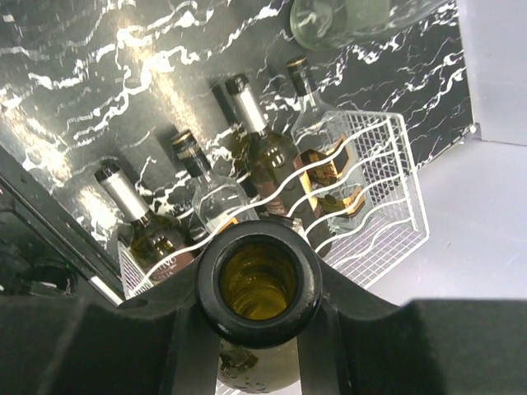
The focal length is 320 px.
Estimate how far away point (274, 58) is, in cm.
45.2
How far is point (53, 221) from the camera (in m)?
0.402
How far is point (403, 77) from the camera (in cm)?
56.0
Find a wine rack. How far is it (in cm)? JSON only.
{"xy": [392, 230], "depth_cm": 49.6}
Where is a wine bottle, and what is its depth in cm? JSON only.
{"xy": [258, 277], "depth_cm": 11.5}
